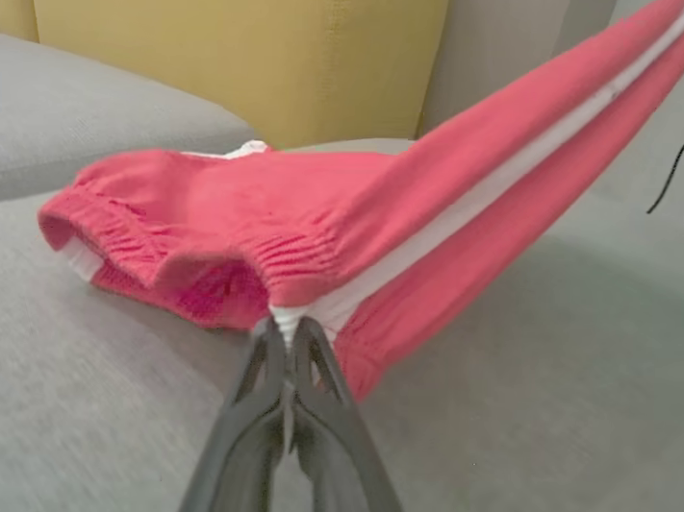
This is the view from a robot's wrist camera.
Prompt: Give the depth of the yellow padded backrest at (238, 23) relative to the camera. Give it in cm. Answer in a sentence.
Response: The distance from the camera to the yellow padded backrest at (238, 23) is 78.3cm.

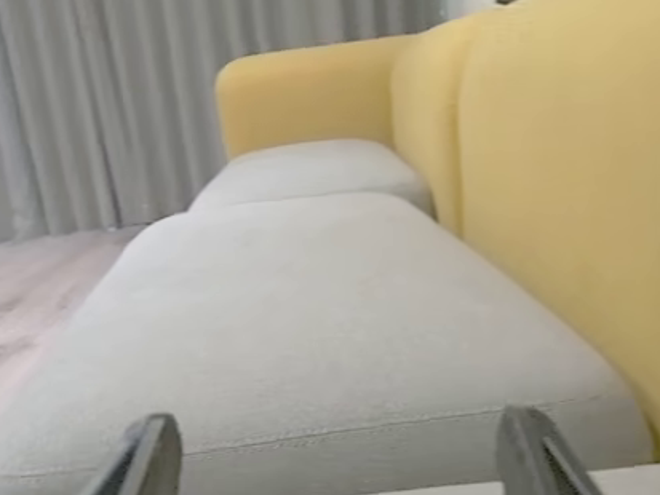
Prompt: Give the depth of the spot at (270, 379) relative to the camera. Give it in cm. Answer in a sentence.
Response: The distance from the camera to the spot at (270, 379) is 64.7cm.

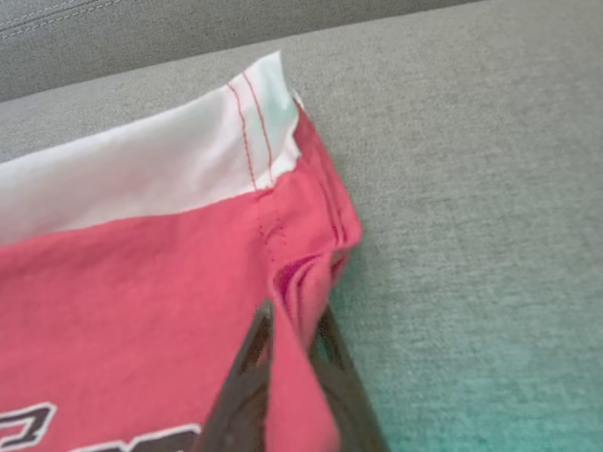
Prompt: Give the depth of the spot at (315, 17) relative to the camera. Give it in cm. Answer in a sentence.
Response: The distance from the camera to the spot at (315, 17) is 33.1cm.

